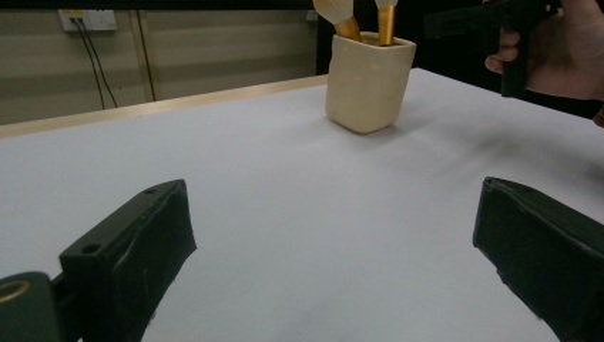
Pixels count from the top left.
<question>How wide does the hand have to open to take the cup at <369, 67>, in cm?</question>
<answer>Roughly 10.1 cm</answer>
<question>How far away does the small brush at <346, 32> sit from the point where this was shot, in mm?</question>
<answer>Roughly 364 mm</answer>
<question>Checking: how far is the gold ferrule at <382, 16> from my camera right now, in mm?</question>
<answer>Roughly 343 mm</answer>
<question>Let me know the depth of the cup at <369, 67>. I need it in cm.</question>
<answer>Roughly 34.7 cm</answer>
